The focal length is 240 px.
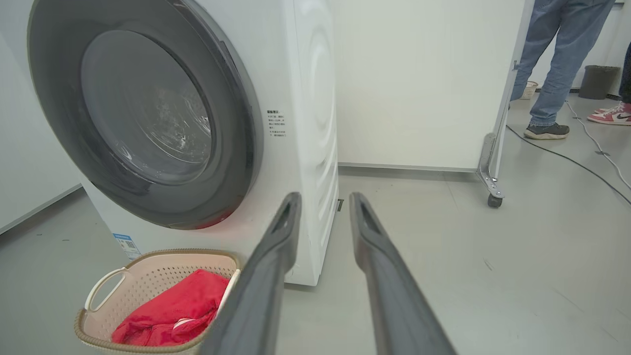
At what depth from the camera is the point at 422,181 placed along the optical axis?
42.24 inches

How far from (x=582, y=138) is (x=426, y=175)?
105.5cm

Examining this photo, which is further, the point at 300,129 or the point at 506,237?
the point at 506,237

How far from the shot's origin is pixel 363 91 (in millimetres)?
891

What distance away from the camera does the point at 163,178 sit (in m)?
0.510

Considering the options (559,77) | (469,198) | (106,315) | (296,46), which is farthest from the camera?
(559,77)

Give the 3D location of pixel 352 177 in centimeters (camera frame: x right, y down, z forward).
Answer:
(17.6, -8.6, 116.0)

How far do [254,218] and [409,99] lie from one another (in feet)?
2.329

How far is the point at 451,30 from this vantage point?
717 mm

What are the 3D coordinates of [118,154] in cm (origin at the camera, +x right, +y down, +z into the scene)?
(-41.4, -8.6, 49.9)

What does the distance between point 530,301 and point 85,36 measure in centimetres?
103.0

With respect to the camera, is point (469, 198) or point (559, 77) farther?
point (559, 77)

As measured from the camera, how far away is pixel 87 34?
0.379m

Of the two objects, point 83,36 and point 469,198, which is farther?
point 469,198

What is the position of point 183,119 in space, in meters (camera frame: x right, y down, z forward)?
(-0.259, -0.150, 0.472)

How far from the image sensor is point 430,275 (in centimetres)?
63.5

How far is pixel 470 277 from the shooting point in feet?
2.016

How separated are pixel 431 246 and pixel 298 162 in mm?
526

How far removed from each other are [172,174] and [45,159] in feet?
2.882

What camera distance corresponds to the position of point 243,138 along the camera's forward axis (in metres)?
0.386

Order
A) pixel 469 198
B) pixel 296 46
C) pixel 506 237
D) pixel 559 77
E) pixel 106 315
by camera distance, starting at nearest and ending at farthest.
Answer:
pixel 296 46 < pixel 106 315 < pixel 506 237 < pixel 469 198 < pixel 559 77

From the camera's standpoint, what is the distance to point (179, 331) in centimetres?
47.4

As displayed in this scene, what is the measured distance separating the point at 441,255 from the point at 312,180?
45.7cm
